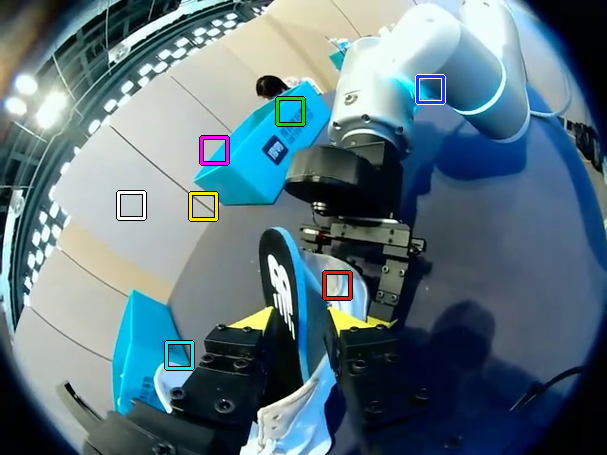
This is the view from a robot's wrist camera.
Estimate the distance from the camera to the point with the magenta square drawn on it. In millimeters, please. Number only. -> 1749
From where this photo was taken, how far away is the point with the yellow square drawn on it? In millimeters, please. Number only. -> 1731
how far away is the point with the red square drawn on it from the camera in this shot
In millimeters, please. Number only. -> 133
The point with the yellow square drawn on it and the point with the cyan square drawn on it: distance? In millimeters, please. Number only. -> 1646
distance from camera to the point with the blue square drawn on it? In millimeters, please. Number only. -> 131
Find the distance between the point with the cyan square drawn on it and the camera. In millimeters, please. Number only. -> 317
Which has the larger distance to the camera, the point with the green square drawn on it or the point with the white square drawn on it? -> point with the white square drawn on it
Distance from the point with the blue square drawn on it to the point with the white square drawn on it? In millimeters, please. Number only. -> 1886
